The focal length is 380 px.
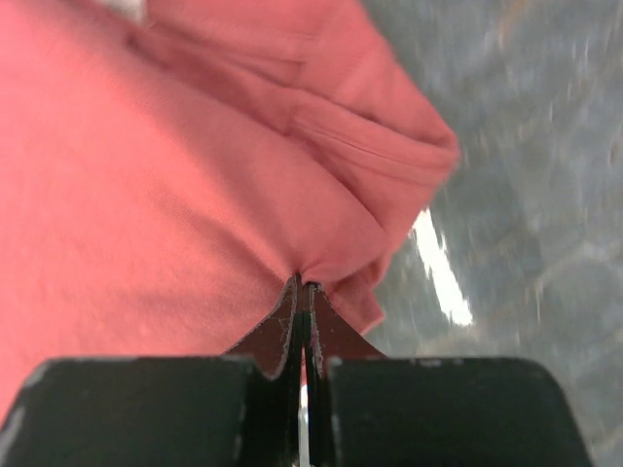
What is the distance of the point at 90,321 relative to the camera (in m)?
0.177

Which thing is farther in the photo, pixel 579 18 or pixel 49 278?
pixel 49 278

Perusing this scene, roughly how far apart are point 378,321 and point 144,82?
14.0 centimetres

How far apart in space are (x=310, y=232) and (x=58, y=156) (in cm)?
11.9

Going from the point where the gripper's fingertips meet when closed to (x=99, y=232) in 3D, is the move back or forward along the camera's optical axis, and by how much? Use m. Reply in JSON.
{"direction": "forward", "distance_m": 0.023}

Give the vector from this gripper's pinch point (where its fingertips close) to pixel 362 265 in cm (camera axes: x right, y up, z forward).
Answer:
(2.3, 0.8, 0.3)

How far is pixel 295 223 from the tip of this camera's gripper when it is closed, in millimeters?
26

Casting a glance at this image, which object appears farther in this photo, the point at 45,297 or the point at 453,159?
the point at 45,297

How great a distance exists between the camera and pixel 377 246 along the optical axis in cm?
15.4

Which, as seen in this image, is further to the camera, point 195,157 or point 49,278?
point 49,278

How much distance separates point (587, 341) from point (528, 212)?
6.0cm

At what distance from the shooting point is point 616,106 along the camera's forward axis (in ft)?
0.477

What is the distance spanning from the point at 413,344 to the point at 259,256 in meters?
0.078

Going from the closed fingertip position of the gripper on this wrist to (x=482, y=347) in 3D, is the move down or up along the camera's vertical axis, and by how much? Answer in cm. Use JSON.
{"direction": "down", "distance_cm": 2.8}

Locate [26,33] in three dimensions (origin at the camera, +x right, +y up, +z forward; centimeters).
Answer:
(-11.8, 8.4, 15.8)

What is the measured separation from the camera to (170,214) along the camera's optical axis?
0.163m

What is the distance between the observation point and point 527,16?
146mm

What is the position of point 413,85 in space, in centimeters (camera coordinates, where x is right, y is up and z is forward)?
(4.1, 5.9, 15.0)

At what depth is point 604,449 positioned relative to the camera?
0.162 metres

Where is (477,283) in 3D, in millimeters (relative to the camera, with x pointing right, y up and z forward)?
(71, -21, 161)

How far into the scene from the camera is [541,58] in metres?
0.147

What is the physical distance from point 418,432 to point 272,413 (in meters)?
0.024

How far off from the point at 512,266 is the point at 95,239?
0.601ft

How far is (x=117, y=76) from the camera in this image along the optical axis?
0.155 m

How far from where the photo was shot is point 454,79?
15.2 centimetres
